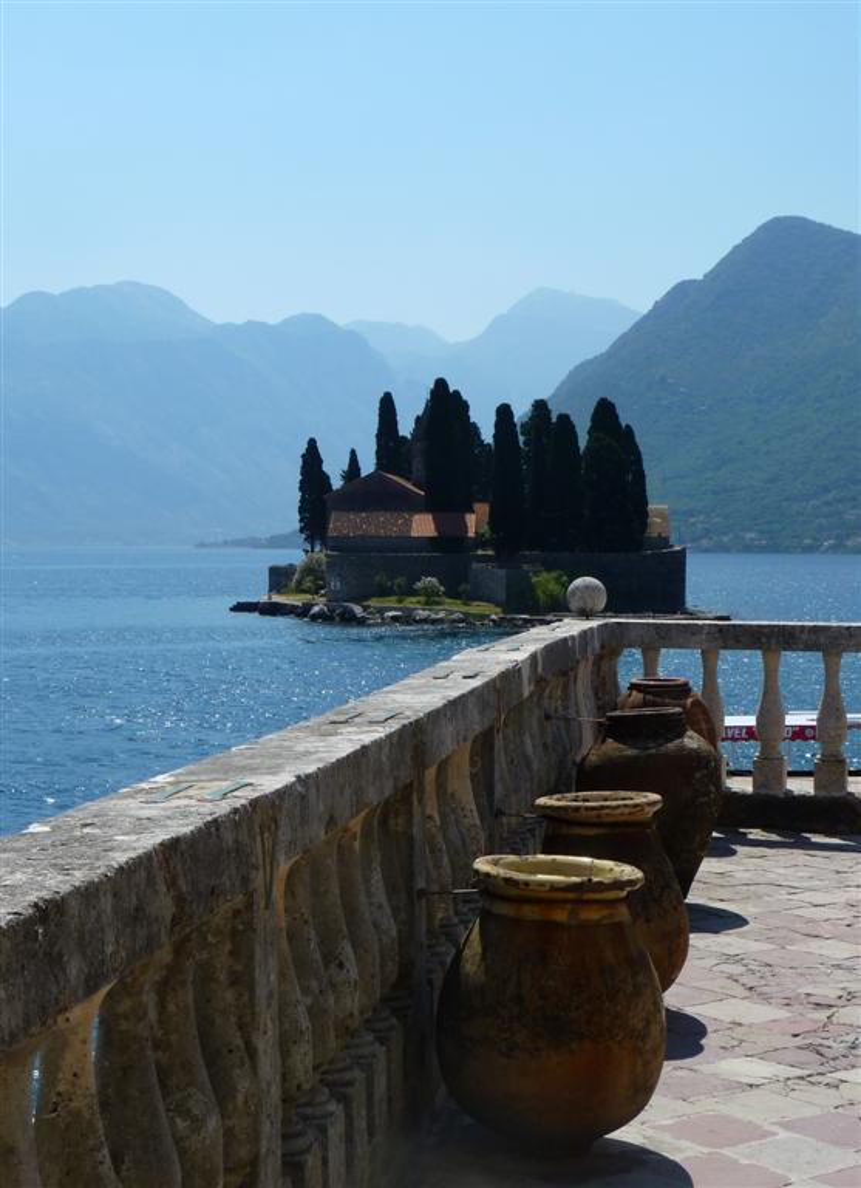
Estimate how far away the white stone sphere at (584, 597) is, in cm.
993.8
